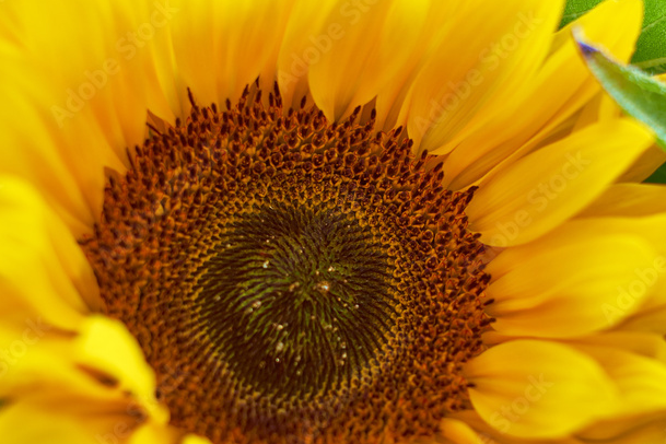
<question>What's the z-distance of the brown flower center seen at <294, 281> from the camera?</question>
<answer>Roughly 26.2cm.</answer>
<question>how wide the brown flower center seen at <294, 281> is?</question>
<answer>It's about 7.2cm across.</answer>
